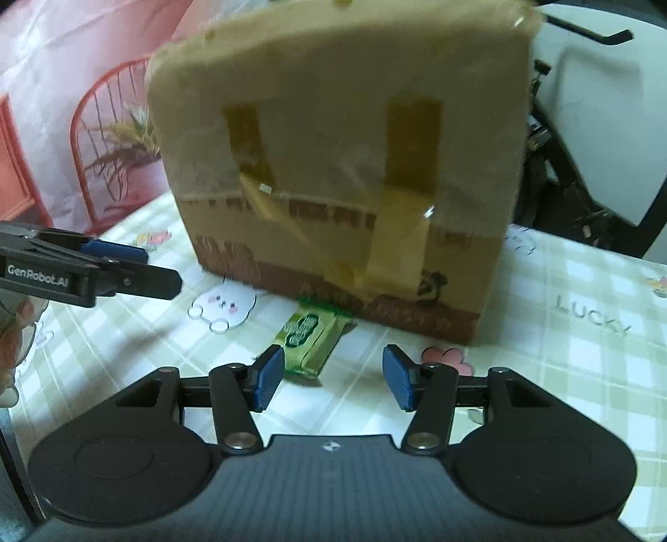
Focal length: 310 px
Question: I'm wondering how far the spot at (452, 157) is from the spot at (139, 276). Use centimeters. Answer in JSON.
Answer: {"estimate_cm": 18.1}

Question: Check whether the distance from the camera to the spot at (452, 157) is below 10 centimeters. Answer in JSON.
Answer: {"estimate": false}

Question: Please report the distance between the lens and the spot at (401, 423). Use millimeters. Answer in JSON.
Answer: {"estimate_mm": 179}

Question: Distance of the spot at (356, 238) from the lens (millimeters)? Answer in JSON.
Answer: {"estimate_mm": 200}

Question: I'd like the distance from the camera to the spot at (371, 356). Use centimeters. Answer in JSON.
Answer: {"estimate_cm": 22.4}

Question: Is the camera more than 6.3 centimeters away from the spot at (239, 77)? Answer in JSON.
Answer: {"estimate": true}

